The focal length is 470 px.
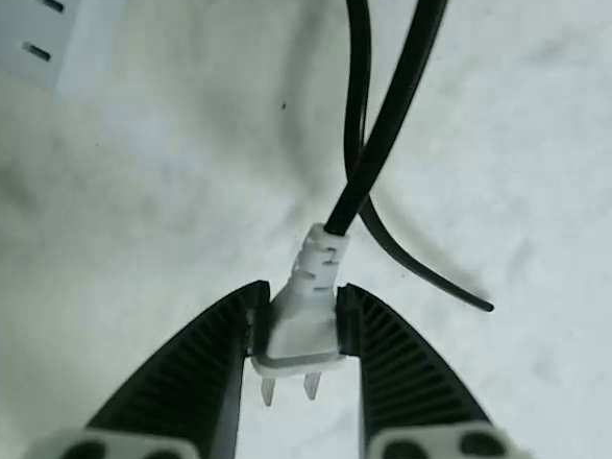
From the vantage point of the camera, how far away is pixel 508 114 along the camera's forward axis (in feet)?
0.452

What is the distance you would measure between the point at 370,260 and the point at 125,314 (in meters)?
0.092

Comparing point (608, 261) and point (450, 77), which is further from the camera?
point (608, 261)

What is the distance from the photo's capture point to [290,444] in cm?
20.1

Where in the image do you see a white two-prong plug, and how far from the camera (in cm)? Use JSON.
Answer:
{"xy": [303, 332], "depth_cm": 12.2}

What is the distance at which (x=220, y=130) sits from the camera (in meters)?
0.144

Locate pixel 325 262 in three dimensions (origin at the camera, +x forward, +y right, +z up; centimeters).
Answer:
(11.7, 0.5, -0.8)

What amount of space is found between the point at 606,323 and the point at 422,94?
110 millimetres

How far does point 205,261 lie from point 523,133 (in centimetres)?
11.0

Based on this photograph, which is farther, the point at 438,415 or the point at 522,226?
the point at 522,226

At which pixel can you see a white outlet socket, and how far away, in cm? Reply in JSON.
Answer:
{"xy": [29, 29], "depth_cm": 13.5}

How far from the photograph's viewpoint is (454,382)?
0.297 feet

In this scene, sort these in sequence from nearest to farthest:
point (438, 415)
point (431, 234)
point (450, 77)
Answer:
point (438, 415)
point (450, 77)
point (431, 234)

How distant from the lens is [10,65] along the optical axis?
14.0 centimetres

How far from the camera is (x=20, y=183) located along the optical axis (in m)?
0.155

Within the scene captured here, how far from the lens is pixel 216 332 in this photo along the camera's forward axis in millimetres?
108

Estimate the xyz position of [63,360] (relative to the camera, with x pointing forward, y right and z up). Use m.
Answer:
(0.186, -0.094, -0.051)

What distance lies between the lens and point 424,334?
0.569 ft

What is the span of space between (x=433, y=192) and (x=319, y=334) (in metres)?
0.060
